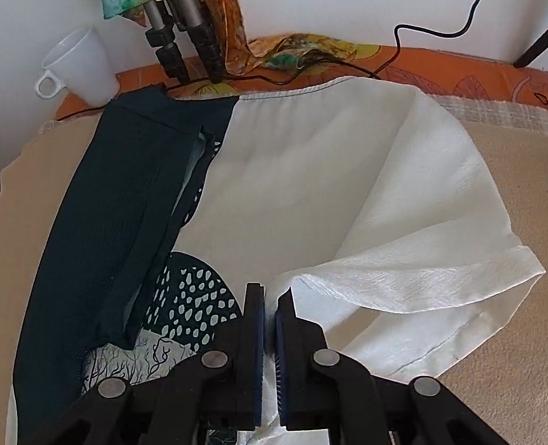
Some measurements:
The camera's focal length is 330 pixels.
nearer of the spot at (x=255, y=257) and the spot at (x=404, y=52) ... The spot at (x=255, y=257)
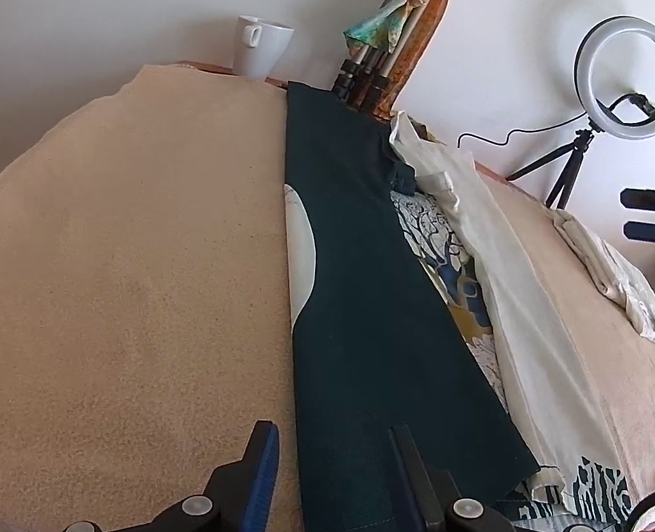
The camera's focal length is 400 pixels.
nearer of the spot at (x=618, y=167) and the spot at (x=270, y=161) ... The spot at (x=270, y=161)
